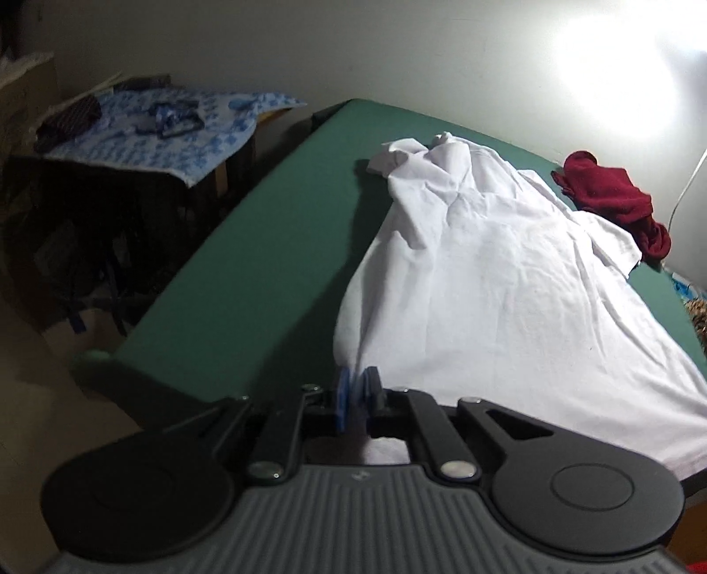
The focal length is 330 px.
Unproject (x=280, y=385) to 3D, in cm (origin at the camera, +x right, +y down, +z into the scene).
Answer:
(-6.1, 6.5, 23.2)

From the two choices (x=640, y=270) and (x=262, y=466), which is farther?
(x=640, y=270)

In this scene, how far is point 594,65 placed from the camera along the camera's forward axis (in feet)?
1.708

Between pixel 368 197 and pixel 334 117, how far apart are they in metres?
0.328

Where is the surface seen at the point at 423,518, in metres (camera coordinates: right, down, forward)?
(0.011, 0.040, 0.049)

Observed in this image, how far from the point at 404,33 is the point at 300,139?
0.430 m

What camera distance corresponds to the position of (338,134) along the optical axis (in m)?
0.555

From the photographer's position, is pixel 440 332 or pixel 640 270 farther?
pixel 640 270

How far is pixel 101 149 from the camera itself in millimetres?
466

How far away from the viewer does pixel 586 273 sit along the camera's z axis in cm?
37.1

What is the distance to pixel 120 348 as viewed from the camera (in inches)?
8.65

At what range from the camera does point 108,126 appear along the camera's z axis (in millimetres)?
533

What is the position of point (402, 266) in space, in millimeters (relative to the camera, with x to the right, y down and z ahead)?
(33, -26, 278)

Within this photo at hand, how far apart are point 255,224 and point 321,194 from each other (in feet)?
0.333

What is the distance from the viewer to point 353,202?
1.330 feet

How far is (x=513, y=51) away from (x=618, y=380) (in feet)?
2.475

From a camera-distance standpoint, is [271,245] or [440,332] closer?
[440,332]

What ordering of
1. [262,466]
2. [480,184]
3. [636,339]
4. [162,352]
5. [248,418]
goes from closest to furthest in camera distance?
[262,466], [248,418], [162,352], [636,339], [480,184]

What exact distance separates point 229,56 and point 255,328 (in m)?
0.884

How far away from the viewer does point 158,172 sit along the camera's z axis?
42.7 cm

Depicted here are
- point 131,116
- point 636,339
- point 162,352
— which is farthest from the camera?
point 131,116

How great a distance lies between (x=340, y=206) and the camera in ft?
1.295

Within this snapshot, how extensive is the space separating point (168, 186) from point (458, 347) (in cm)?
48.5
